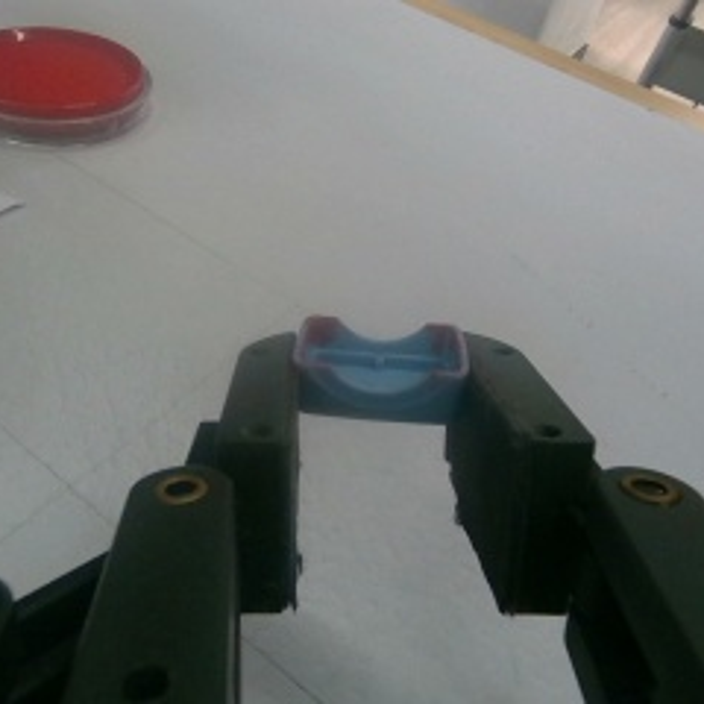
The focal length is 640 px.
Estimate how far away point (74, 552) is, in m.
0.141
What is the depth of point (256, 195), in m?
0.248
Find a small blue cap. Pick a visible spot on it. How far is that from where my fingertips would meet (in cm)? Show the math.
Where the fingertips would meet: at (368, 400), depth ~ 11.2 cm
Small blue cap: at (379, 365), depth ~ 8.3 cm
Ahead = object depth - fingertip depth = 8.3 - 11.2 = -2.9 cm
Right of the fingertips ~ -0.1 cm
Down from the fingertips ~ -0.7 cm
Total distance = sqrt(ahead**2 + right**2 + down**2) = sqrt((-2.9)**2 + (-0.1)**2 + (-0.7)**2) = 3.0 cm
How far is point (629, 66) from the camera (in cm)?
222.9
